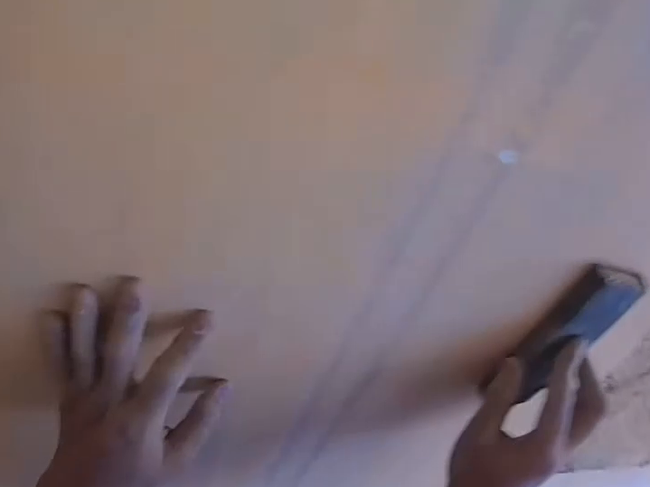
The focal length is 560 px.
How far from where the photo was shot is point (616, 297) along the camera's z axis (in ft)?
0.965

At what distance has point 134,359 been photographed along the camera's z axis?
0.286 m

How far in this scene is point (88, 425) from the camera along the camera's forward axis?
29.2 centimetres

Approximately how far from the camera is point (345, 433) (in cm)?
42.1

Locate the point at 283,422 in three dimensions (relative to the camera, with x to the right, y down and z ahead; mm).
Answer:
(-32, 132, 397)

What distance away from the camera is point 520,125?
217mm

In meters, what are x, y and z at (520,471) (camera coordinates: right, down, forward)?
(0.126, 0.150, 0.326)

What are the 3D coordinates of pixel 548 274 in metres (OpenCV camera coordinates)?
(0.125, 0.018, 0.294)

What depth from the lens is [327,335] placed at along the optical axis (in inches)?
12.36

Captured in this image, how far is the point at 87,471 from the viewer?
0.291 m

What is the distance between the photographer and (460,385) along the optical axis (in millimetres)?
376

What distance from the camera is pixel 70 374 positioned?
292mm
